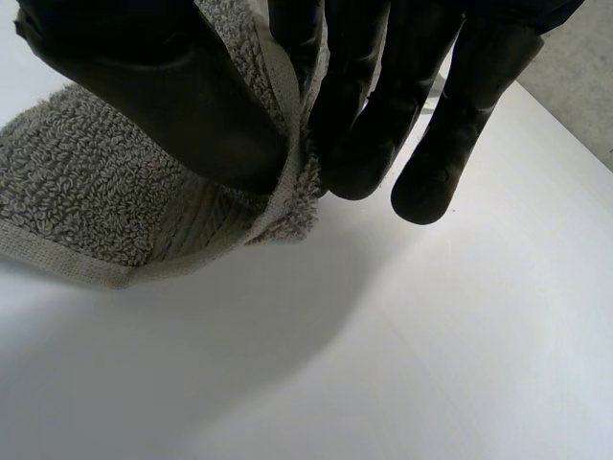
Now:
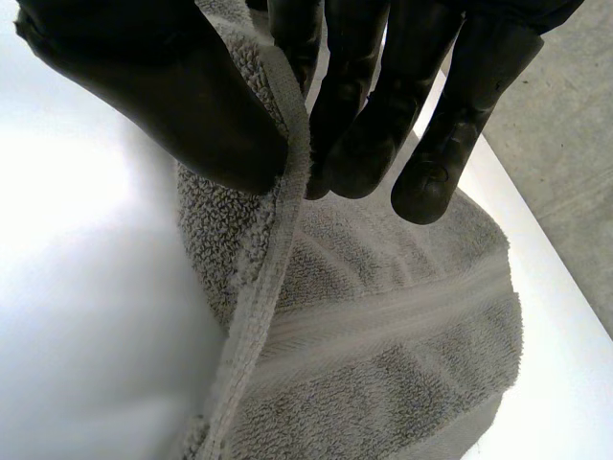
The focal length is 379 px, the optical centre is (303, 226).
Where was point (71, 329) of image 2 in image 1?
out of view
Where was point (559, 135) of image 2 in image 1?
out of view
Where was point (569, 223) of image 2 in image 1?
out of view
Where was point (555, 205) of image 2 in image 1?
out of view
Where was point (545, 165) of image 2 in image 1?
out of view
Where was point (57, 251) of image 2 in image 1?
out of view
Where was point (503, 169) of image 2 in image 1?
out of view
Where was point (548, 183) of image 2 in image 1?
out of view
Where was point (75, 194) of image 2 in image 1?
out of view
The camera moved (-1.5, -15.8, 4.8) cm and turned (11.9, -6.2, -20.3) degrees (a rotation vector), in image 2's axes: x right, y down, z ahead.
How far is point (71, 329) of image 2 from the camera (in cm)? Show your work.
Same point in image 1: out of view, so can't triangulate
Depth by eye: about 14.8 cm
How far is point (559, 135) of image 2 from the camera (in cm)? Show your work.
Same point in image 1: out of view, so can't triangulate
Depth by eye: about 58.7 cm
